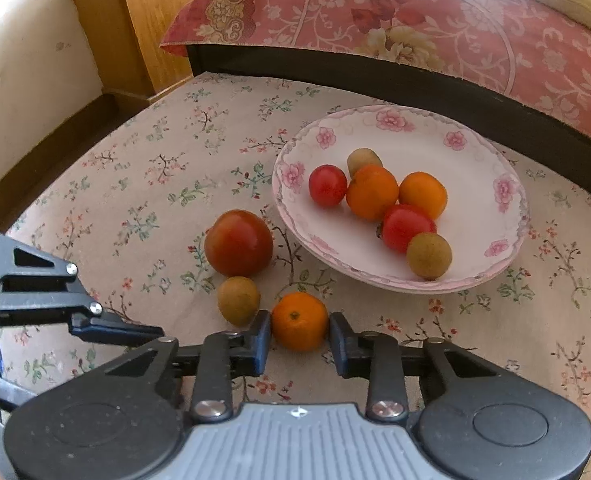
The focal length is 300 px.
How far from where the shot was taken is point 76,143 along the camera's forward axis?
3.062 ft

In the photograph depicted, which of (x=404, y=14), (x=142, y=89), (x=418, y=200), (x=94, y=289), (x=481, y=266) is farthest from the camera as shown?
(x=142, y=89)

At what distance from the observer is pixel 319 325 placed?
13.8cm

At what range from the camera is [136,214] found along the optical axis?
9.69 inches

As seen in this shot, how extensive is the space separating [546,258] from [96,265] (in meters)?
0.36

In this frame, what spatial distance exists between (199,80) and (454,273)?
436mm

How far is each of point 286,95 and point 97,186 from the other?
24.8cm

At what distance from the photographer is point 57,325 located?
0.602ft

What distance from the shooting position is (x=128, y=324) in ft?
0.49

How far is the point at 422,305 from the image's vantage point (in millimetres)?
170

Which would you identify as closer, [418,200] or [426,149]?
[418,200]

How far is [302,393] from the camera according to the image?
0.15m

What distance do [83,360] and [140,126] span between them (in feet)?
0.99

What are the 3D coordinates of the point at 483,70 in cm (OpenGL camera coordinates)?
(17.9, 16.4, -21.4)

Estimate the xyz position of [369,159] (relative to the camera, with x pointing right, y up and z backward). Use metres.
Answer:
(0.053, 0.058, -0.209)

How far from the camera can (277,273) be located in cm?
19.7

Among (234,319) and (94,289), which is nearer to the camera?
(234,319)

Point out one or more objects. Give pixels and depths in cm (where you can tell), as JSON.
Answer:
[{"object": "pink-flowered plate", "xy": [498, 154], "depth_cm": 19.7}, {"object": "brown longan", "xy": [238, 300], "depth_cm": 16.6}, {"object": "white wall", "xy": [24, 56]}, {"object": "red floral bedspread", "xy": [416, 16], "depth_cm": 22.3}, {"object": "small orange", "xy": [300, 320], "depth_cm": 13.6}, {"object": "wooden cabinet", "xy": [146, 28], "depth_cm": 58.4}]
